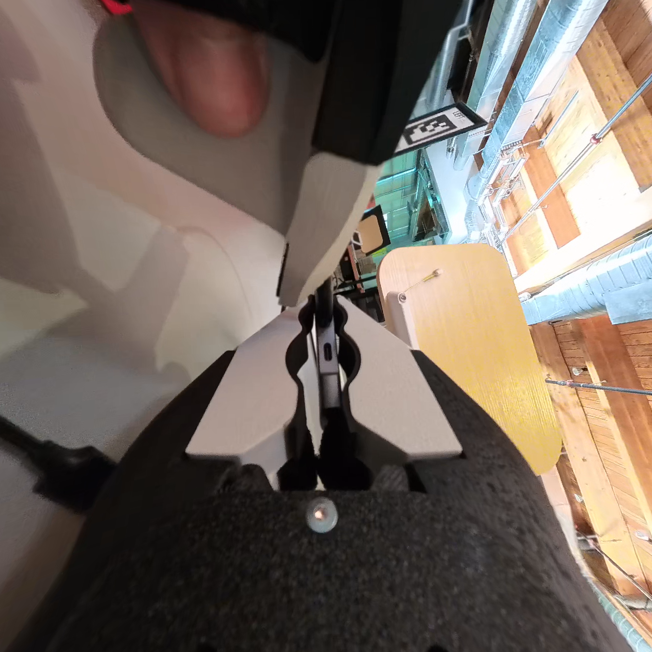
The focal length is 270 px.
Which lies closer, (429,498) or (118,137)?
(429,498)

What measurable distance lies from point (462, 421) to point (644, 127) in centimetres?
404.5

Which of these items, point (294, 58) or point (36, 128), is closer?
point (294, 58)

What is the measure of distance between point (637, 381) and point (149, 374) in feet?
15.96

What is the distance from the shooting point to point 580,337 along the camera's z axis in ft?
11.45

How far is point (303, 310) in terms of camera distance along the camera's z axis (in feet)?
0.39

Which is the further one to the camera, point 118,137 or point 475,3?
point 475,3

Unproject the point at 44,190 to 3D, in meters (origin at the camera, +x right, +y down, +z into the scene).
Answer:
(-0.099, -0.048, 0.097)

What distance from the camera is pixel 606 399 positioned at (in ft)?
10.73

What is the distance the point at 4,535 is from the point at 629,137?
404.9 cm

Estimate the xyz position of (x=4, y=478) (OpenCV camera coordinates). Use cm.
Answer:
(-8.3, 3.9, 7.0)

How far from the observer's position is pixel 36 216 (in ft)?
0.30

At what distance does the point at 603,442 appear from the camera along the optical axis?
4021 millimetres

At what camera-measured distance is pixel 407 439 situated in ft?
0.22

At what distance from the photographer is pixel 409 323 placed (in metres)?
0.33

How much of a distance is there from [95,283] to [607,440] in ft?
19.30

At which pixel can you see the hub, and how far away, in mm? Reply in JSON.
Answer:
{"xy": [328, 360], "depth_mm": 107}

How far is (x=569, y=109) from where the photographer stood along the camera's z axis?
3235 millimetres
